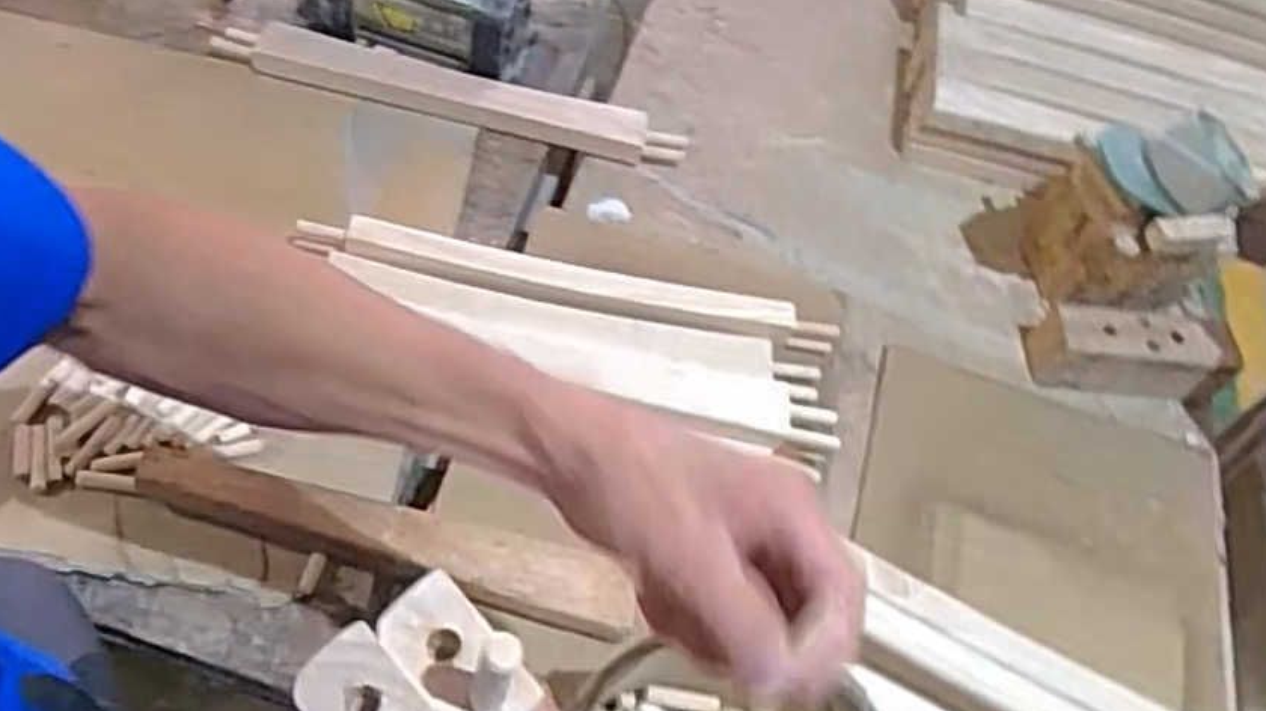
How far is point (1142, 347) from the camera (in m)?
0.87
